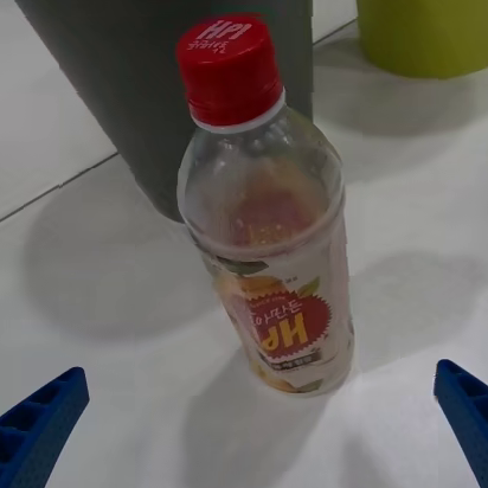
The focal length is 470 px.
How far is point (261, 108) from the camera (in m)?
0.148
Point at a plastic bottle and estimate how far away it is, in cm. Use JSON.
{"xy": [264, 203], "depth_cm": 16.4}
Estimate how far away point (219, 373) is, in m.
0.305
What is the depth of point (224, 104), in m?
0.144
